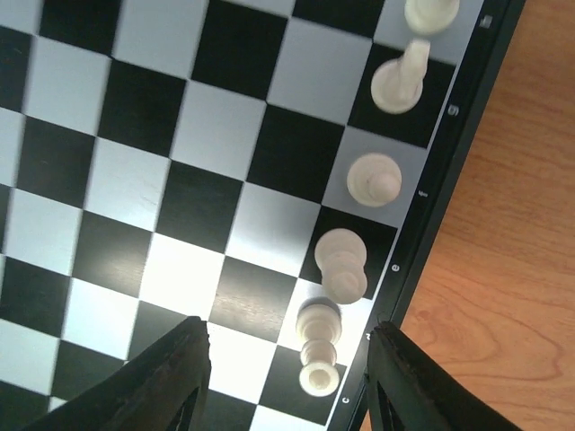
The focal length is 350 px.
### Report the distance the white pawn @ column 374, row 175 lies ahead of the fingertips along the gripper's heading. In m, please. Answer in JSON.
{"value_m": 0.031}

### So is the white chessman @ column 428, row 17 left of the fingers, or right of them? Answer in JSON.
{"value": "right"}

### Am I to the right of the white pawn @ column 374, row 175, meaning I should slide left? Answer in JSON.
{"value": false}

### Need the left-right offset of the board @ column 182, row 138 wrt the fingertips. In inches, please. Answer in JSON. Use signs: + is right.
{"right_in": -1.7}

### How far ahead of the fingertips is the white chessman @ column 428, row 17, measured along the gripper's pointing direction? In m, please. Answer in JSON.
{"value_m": 0.063}

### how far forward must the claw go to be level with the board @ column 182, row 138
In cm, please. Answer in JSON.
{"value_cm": 6.7}

